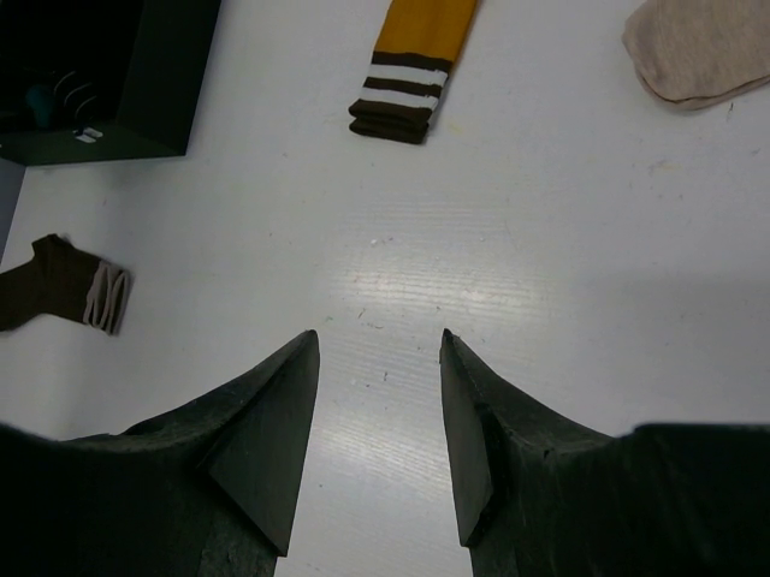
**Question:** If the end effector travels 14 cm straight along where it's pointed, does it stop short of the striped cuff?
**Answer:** Yes.

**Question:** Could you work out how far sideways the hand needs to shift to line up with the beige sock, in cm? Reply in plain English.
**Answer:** 18.4 cm right, more or less.

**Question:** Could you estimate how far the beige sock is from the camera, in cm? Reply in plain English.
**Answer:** Its depth is about 27.7 cm.

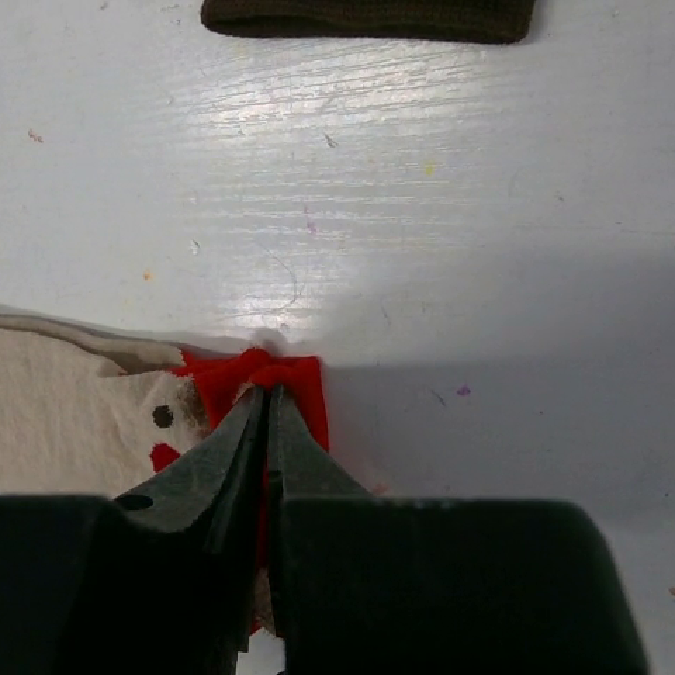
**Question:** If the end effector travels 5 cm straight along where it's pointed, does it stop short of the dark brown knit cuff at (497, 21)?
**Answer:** No.

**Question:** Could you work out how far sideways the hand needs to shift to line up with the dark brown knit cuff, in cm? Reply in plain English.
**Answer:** 4.3 cm right, more or less.

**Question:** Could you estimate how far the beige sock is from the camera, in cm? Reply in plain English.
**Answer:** Its depth is about 20.6 cm.

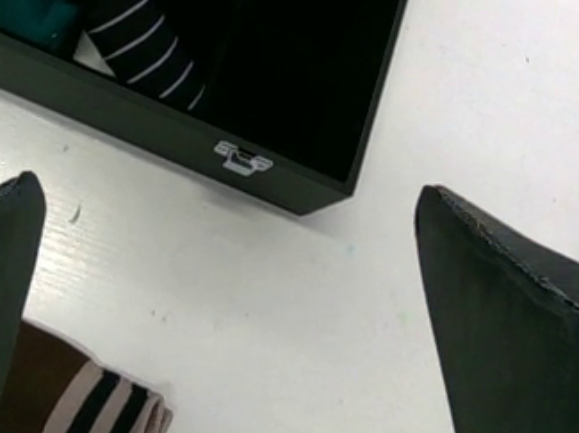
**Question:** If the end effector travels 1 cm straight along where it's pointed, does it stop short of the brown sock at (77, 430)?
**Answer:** Yes.

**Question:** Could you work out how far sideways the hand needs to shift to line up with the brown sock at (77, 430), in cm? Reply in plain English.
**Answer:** 8.8 cm left, more or less.

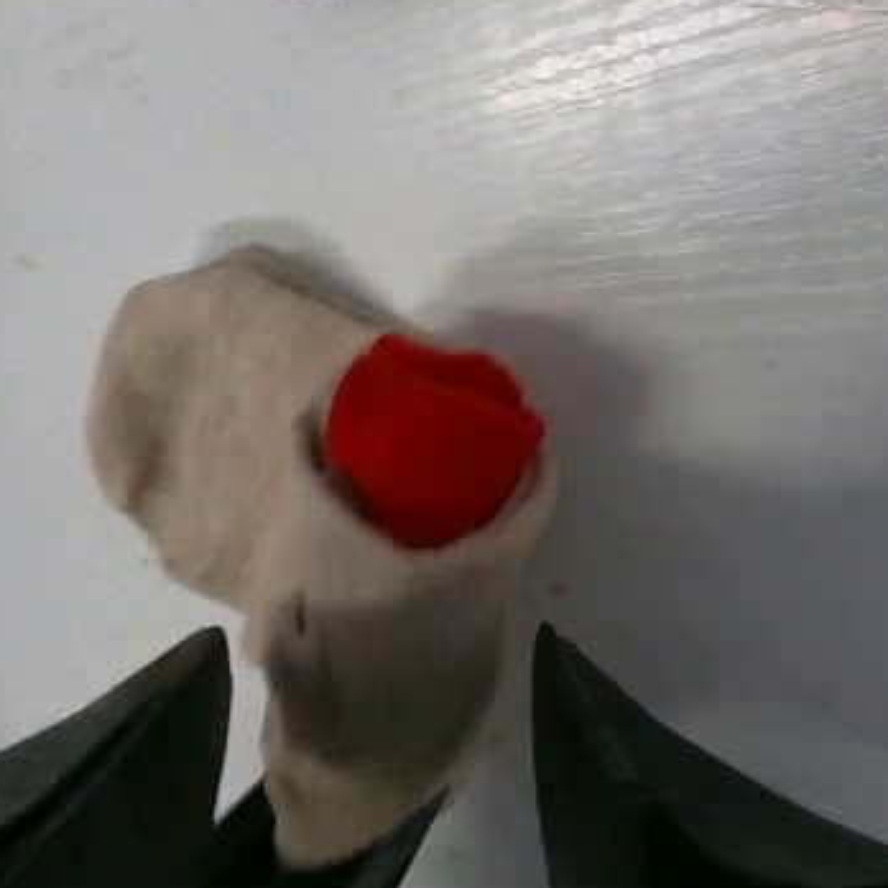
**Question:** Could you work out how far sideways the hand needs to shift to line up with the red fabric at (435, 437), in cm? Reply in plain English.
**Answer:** 0.8 cm right, more or less.

